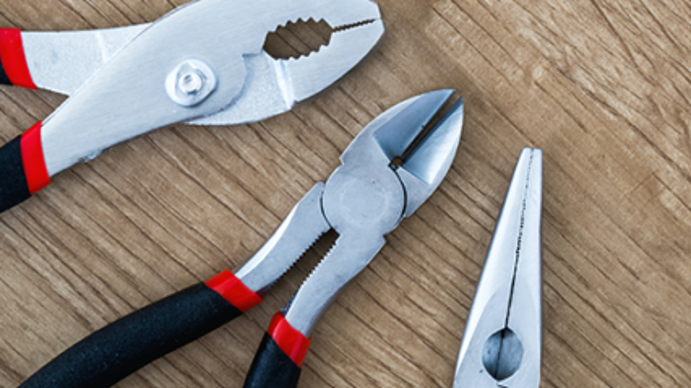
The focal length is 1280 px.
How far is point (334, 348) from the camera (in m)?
0.281
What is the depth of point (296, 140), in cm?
28.3
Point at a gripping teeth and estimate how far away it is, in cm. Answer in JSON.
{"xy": [297, 39], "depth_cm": 28.3}
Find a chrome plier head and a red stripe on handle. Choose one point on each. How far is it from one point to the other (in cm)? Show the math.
Chrome plier head: at (500, 364), depth ≈ 27.5 cm
Red stripe on handle: at (34, 159), depth ≈ 26.9 cm
Difference in the image plane ≈ 10.8 cm
Depth difference = 27.5 - 26.9 = 0.6 cm
Straight-line distance = sqrt(difference in the image plane^2 + depth difference^2) = sqrt(10.8^2 + 0.6^2) = 10.8 cm
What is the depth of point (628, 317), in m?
0.283
